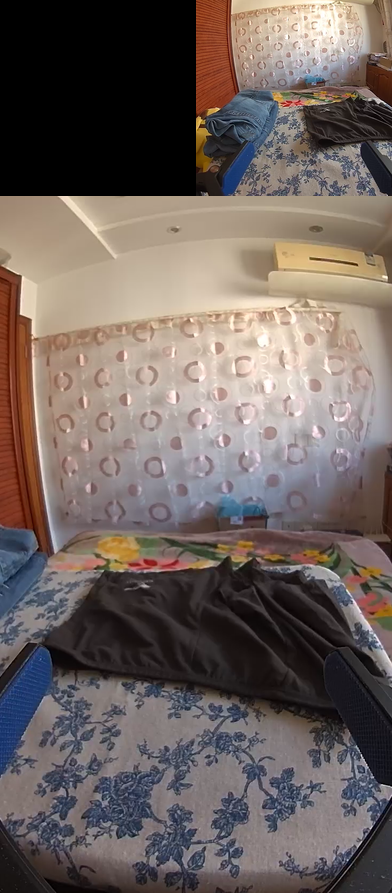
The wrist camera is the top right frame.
Need to know the nearer one: the circle-patterned curtain at (296, 46) or the bed at (309, 184).
1) the bed 2) the circle-patterned curtain
1
does the surface at (245, 173) exceed 0.34 feet in distance from the camera
1) Yes 2) No
1
What's the camera depth reading for the surface at (374, 59)?
1) 10.8 feet 2) 6.1 feet
2
